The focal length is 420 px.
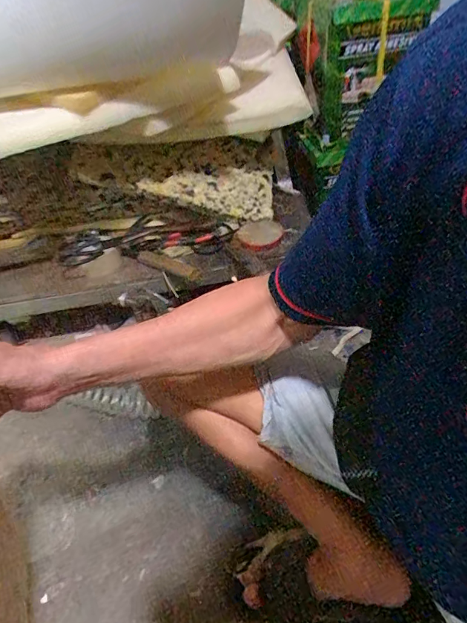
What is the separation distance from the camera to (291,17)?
45.18 inches

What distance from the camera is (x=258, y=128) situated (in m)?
0.983

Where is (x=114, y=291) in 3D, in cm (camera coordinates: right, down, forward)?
(-25.7, -4.2, 91.3)

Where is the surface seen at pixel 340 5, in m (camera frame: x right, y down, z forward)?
(0.228, -0.655, 0.904)

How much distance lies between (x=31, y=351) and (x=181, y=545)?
46.5 centimetres

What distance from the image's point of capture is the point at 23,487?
30.01 inches

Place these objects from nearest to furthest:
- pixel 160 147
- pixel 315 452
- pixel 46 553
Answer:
1. pixel 315 452
2. pixel 46 553
3. pixel 160 147

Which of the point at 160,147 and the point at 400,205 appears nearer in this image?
the point at 400,205

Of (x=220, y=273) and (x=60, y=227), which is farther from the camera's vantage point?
(x=60, y=227)

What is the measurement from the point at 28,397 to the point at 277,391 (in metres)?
0.270

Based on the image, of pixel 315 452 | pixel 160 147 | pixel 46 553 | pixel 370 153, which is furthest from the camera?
pixel 160 147

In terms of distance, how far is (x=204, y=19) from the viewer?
3.028 feet

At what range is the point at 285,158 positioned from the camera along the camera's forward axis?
114.8 centimetres

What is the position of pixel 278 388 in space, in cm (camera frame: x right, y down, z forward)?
(5.4, 9.3, 50.9)

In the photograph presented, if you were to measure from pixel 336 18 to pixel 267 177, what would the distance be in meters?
0.363

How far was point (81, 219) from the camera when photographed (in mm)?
1035

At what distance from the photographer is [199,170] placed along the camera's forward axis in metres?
0.998

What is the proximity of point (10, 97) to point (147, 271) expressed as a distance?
398 mm

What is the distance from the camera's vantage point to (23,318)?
973mm

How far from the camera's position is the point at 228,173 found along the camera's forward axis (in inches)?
40.82

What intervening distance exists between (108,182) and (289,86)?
0.510 metres

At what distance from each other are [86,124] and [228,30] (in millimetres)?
532

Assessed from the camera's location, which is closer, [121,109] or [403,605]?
[403,605]
